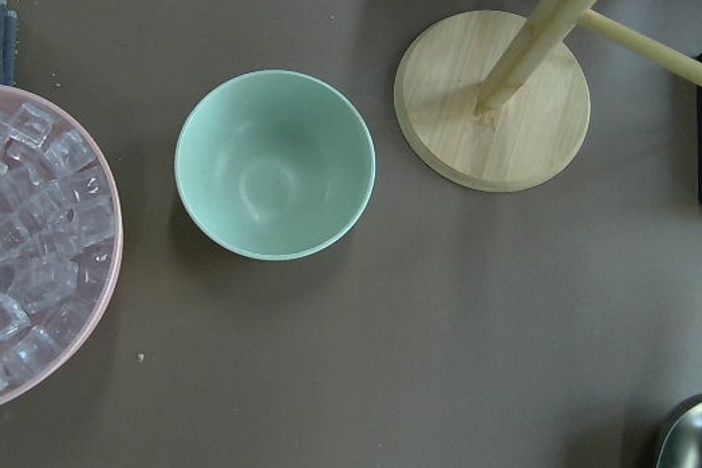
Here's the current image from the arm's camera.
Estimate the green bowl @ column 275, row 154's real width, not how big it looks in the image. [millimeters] 133 mm
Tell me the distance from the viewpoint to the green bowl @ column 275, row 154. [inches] 18.1 in
